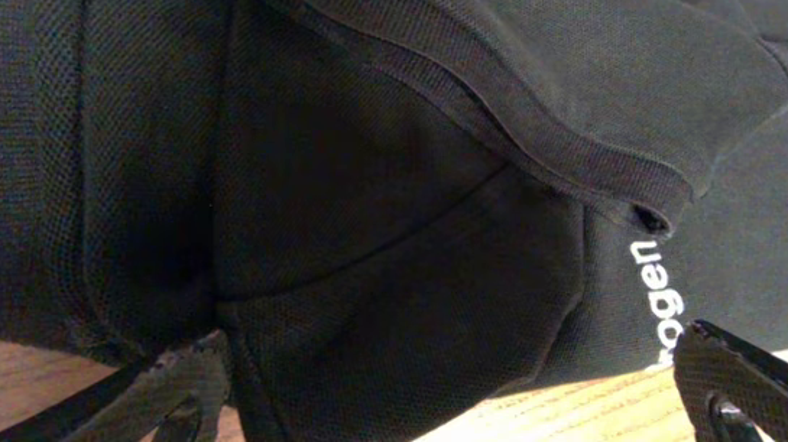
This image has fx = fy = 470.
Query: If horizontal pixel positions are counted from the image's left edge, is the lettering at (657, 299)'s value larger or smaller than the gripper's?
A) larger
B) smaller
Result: A
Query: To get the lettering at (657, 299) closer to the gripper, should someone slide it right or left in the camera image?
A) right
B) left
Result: B
